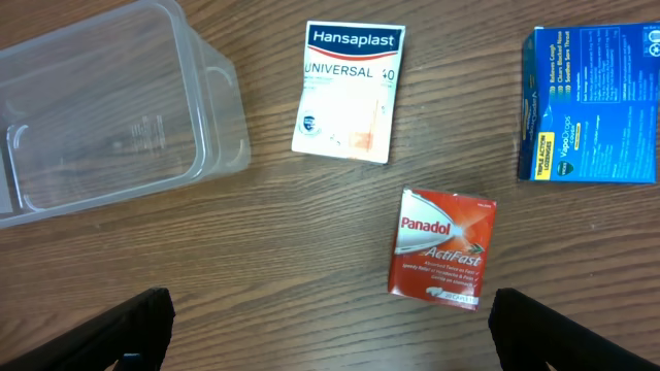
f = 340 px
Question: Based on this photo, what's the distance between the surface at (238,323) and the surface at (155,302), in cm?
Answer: 27.0 centimetres

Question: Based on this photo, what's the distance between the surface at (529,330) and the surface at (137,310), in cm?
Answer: 9.2 centimetres

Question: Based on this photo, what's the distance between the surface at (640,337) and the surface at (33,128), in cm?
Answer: 62.0 centimetres

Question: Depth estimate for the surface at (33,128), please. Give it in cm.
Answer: 38.0 centimetres

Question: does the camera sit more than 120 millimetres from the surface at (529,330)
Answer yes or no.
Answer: no

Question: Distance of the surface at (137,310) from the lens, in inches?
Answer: 3.1 inches

